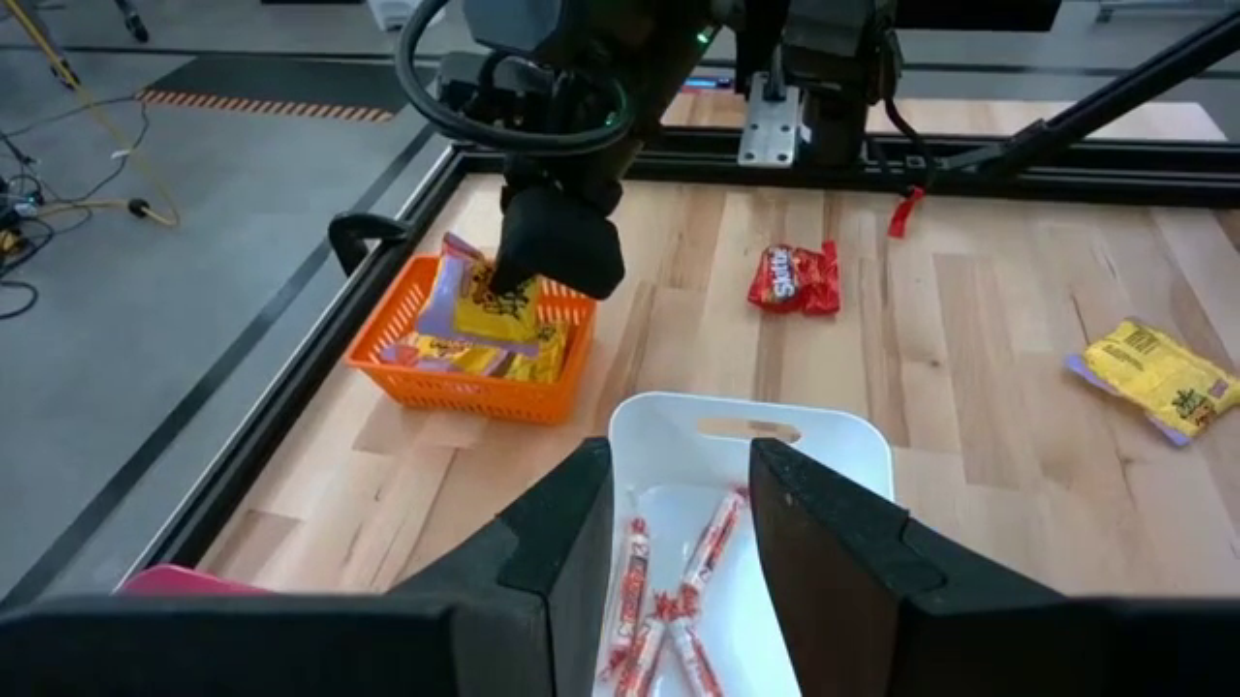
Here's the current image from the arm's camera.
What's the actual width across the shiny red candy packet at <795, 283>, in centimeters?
6.4 centimeters

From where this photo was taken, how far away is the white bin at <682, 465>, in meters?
0.367 meters

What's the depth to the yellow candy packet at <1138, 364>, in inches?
15.8 inches

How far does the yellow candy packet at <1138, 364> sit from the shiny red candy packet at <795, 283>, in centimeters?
22.4 centimeters

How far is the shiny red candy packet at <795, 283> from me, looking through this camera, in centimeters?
47.3 centimeters

